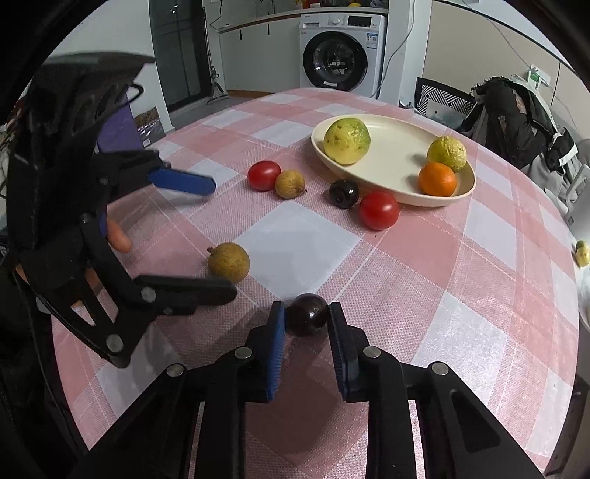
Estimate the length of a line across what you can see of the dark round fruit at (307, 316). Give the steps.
Real size ≈ 2.2 cm
Endpoints: (307, 293), (307, 335)
Size in pixels = 335 - 293 = 42 px
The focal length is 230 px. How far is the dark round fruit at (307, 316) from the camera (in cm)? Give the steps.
Distance from the camera = focal length × real size / size in pixels = 230 × 2.2 / 42 = 12.0 cm
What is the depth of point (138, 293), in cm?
7.7
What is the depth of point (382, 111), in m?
0.368
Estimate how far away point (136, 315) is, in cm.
7.5
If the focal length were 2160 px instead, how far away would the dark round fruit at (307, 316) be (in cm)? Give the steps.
Distance from the camera = focal length × real size / size in pixels = 2160 × 2.2 / 42 = 113.1 cm
